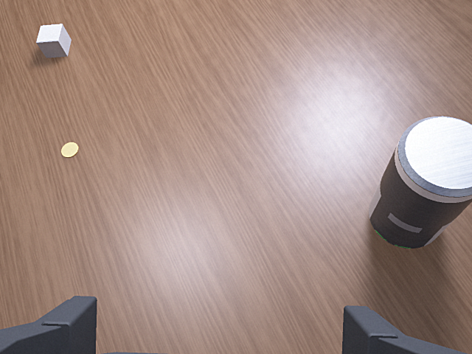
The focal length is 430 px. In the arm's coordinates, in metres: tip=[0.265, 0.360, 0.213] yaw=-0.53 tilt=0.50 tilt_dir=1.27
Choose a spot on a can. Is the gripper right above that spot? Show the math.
Can: pixel (431, 180)
Going straight down, the gripper lands: below the picture
Error right in the picture ≈ 0.127 m
Error up in the picture ≈ 0.117 m
Picture right, in the arm's axes = (cos(yaw), sin(yaw)) = (cos(-0.53), sin(-0.53)) = (0.863, -0.506)
Picture up, in the arm's axes = (-sin(yaw), cos(yaw)) = (0.506, 0.863)
Move = error right × picture right + error up × picture up = 0.127 × (0.863, -0.506) + 0.117 × (0.506, 0.863) = (0.169, 0.037) m
New position = tip + move = (0.265, 0.360) + (0.169, 0.037) = (0.434, 0.397) m
Distance to move = √(0.169² + 0.037²) = 0.173 m
Lined up (within 0.02 m)? 0.173 ≥ 0.02, so no
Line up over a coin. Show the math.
Coin: pixel (69, 150)
Going straight down, the gripper lands: below the picture
Error right in the picture ≈ -0.209 m
Error up in the picture ≈ 0.222 m
Picture right, in the arm's axes = (cos(yaw), sin(yaw)) = (cos(-0.53), sin(-0.53)) = (0.863, -0.506)
Picture up, in the arm's axes = (-sin(yaw), cos(yaw)) = (0.506, 0.863)
Move = error right × picture right + error up × picture up = -0.209 × (0.863, -0.506) + 0.222 × (0.506, 0.863) = (-0.068, 0.297) m
New position = tip + move = (0.265, 0.360) + (-0.068, 0.297) = (0.197, 0.657) m
Distance to move = √((-0.068)² + 0.297²) = 0.305 m
Lined up before the move (within 0.02 m)? 0.305 ≥ 0.02, so no
